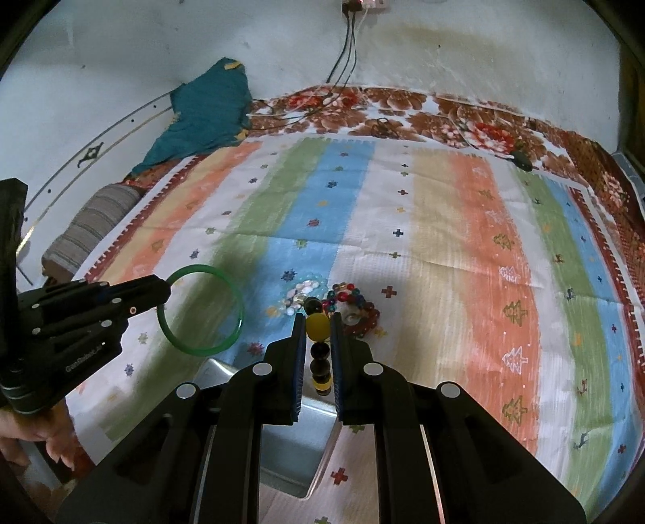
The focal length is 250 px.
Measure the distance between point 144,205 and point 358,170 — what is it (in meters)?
0.60

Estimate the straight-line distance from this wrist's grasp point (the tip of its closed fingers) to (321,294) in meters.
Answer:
0.20

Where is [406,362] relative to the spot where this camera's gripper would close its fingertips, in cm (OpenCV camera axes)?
(9.3, 7.4, 12.2)

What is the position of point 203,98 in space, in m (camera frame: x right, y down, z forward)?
(-0.501, -0.696, 0.790)

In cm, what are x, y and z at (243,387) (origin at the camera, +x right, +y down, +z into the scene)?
(-2.5, 3.9, 6.8)

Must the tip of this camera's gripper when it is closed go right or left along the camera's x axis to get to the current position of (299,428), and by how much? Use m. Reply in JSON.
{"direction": "left", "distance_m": 0.024}

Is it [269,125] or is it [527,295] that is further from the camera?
[269,125]

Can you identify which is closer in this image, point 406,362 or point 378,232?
point 406,362

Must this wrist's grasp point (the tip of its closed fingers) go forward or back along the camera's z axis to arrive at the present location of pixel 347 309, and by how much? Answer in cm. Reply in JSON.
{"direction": "forward", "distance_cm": 17.5}

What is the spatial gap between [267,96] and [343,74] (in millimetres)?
354

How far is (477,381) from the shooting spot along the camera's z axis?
0.719ft

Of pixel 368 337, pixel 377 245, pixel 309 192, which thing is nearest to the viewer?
pixel 368 337

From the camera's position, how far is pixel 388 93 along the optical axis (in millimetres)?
709

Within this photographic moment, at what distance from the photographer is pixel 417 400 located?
67 mm

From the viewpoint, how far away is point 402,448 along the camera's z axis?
0.04 metres

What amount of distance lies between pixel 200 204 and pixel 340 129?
1.492ft

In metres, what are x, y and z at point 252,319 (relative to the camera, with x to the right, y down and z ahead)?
(-0.092, 0.074, 0.314)

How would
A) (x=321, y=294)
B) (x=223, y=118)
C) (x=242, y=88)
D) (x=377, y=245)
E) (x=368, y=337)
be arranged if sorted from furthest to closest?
1. (x=242, y=88)
2. (x=223, y=118)
3. (x=377, y=245)
4. (x=321, y=294)
5. (x=368, y=337)

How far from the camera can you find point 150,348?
28.8 cm

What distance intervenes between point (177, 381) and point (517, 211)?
0.65m

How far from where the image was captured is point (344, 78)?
0.75 meters

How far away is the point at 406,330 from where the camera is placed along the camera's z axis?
0.904 feet

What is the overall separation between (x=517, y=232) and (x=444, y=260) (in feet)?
0.62

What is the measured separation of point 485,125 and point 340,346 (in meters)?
0.84

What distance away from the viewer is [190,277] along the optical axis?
370 millimetres

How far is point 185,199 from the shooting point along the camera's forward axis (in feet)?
1.77
